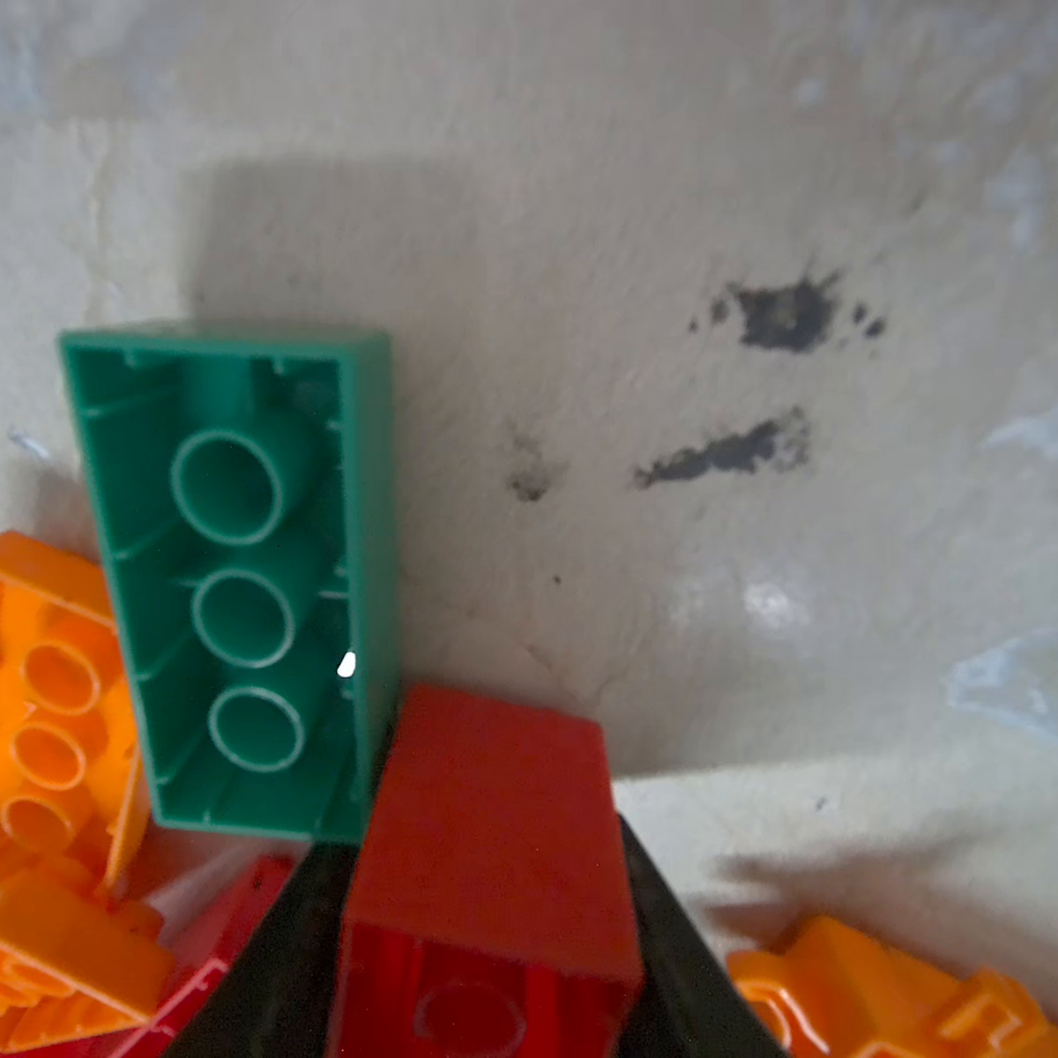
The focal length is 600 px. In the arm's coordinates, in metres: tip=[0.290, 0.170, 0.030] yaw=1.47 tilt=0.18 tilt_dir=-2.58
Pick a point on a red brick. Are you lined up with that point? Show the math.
Red brick: at (492, 805)
Where the gripper would land: (479, 787)
Error right in the image: about 0.004 m
Error up in the image: about 0.021 m (as if seen from straight overhead; perspective puts the point's pixel below the landing spot)
Image right, in the arm's axes = (cos(yaw), sin(yaw)) = (cos(1.47), sin(1.47)) = (0.101, 0.995)
Image up, in the arm's axes = (-sin(yaw), cos(yaw)) = (-0.995, 0.101)
Move = error right * image right + error up * image up = 0.004 * (0.101, 0.995) + 0.021 * (-0.995, 0.101) = (-0.020, 0.006) m
Goal = tip + move = (0.290, 0.170) + (-0.020, 0.006) = (0.270, 0.176) m
Length of the move = sqrt((-0.020)^2 + 0.006^2) = 0.021 m
Lined up (within 0.02 m)? 0.021 >= 0.02, so no
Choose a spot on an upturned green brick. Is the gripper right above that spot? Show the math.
Upturned green brick: at (236, 587)
Where the gripper would land: (479, 787)
Error right in the image: about -0.029 m
Error up in the image: about 0.046 m
Image right, in the arm's axes = (cos(yaw), sin(yaw)) = (cos(1.47), sin(1.47)) = (0.101, 0.995)
Image up, in the arm's axes = (-sin(yaw), cos(yaw)) = (-0.995, 0.101)
Move = error right * image right + error up * image up = -0.029 * (0.101, 0.995) + 0.046 * (-0.995, 0.101) = (-0.049, -0.024) m
Goal = tip + move = (0.290, 0.170) + (-0.049, -0.024) = (0.241, 0.146) m
Length of the move = sqrt((-0.049)^2 + (-0.024)^2) = 0.055 m
Lined up (within 0.02 m)? 0.055 >= 0.02, so no
